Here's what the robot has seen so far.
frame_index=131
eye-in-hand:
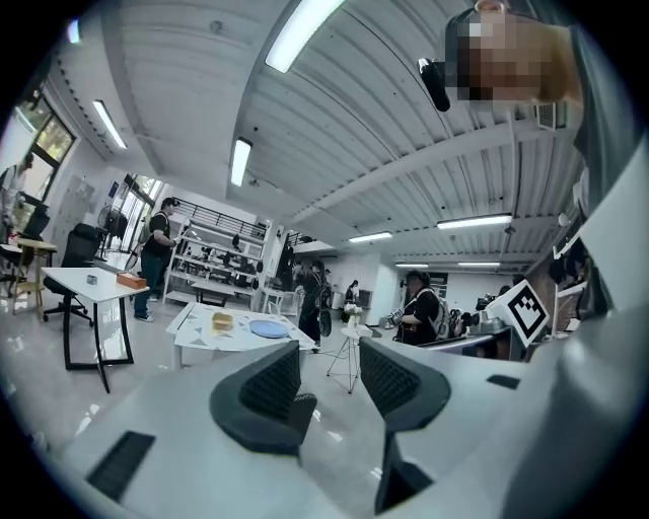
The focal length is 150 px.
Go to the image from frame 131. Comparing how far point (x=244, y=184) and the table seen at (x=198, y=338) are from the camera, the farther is point (x=244, y=184).
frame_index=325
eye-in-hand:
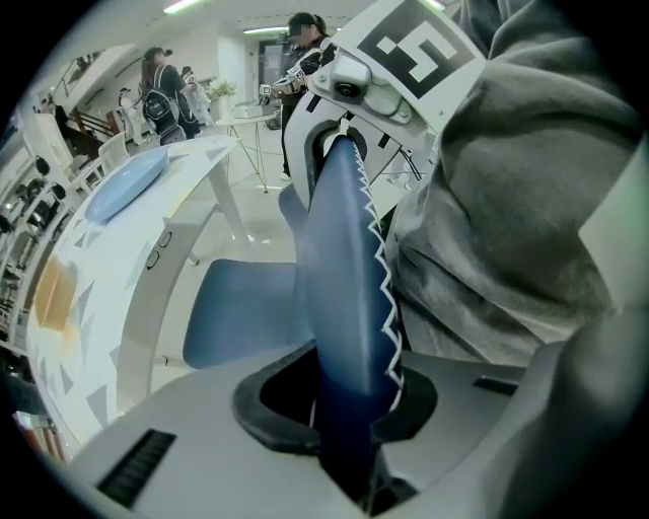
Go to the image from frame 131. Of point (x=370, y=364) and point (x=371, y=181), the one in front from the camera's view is point (x=370, y=364).
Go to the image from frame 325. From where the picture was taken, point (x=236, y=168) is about 1.55 m away.
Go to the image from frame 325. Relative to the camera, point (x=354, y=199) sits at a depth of 0.10 m.
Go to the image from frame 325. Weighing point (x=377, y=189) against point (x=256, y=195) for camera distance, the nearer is point (x=256, y=195).
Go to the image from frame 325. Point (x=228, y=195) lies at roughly 0.47 m from the camera.
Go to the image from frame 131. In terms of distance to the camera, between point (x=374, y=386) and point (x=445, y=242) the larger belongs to point (x=445, y=242).
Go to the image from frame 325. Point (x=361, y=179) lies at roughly 0.08 m from the camera.
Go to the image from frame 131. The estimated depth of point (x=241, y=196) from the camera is 3.52 m.
